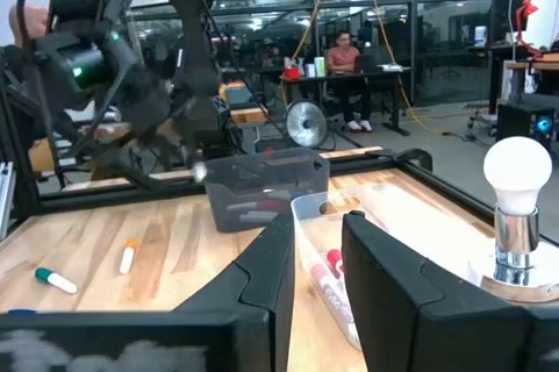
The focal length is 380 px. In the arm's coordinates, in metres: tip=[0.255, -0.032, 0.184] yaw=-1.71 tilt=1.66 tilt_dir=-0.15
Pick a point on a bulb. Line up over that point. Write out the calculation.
Bulb: at (516, 159)
Where the gripper would land: below the image
Gap right in the image ≈ 0.201 m
Gap up in the image ≈ 0.245 m
Image right, in the arm's axes = (cos(yaw), sin(yaw)) = (cos(-1.71), sin(-1.71)) = (-0.139, -0.990)
Image up, in the arm's axes = (-sin(yaw), cos(yaw)) = (0.990, -0.139)
Move = gap right × image right + gap up × image up = 0.201 × (-0.139, -0.990) + 0.245 × (0.990, -0.139) = (0.215, -0.233) m
New position = tip + move = (0.255, -0.032) + (0.215, -0.233) = (0.470, -0.265) m
Length of the move = √(0.215² + (-0.233)²) = 0.317 m
Already lined up (within 0.02 m)? 0.317 ≥ 0.02, so no
